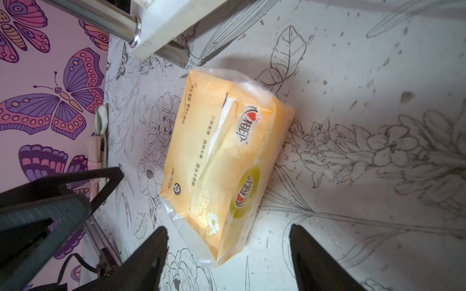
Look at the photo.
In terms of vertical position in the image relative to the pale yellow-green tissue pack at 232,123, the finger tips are further down.
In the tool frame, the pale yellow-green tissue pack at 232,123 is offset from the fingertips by 0.1 cm to the right, 4.8 cm up and 4.7 cm forward.
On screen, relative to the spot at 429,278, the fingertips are higher.
